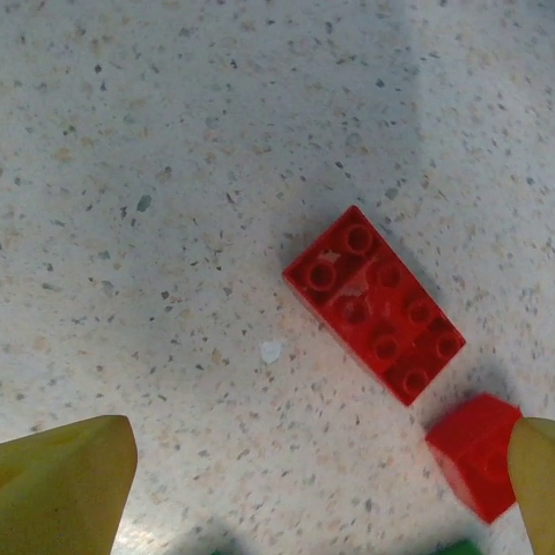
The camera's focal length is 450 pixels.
[request] When shrinking the frame from the right edge only, which survives the crop longest, the small red brick located at (474, 452) or the long red brick located at (374, 303)?
[reply] The long red brick
[request] A mislabeled point sits on the small red brick located at (474, 452) although it was supposed to mark the long red brick located at (374, 303). Is the mistake an offset to the left or right?
[reply] Right
